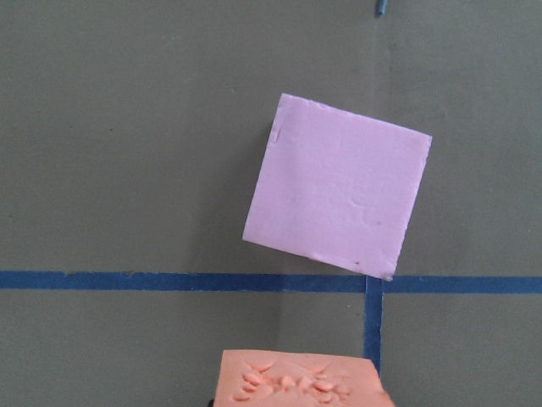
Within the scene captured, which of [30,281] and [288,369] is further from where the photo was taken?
[30,281]

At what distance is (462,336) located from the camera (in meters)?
0.219

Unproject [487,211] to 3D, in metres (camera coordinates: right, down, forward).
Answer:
(0.119, 0.003, 0.216)

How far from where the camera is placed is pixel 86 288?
211 mm

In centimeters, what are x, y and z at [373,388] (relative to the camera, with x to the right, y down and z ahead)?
(3.3, 5.9, 12.7)

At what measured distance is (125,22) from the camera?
20.5 centimetres

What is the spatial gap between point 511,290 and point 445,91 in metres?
0.116

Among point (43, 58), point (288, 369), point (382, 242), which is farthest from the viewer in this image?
point (43, 58)

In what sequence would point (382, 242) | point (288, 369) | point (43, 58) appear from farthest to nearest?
point (43, 58) > point (382, 242) > point (288, 369)

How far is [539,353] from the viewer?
22.1 centimetres

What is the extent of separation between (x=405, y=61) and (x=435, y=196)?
2.94 inches

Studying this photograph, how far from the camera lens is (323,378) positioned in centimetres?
12.8

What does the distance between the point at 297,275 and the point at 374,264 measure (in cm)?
6.6

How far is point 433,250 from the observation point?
8.52 inches

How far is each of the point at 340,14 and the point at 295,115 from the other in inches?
3.61

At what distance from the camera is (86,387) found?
21.3 centimetres

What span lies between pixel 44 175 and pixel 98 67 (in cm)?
6.4

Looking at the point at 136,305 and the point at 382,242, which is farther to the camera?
the point at 136,305

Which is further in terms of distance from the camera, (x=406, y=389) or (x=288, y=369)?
(x=406, y=389)

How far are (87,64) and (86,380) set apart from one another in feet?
0.554

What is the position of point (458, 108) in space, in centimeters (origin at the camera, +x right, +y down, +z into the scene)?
(10.2, -5.3, 21.3)

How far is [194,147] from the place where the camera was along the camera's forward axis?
210mm

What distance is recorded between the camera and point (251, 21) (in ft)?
0.680
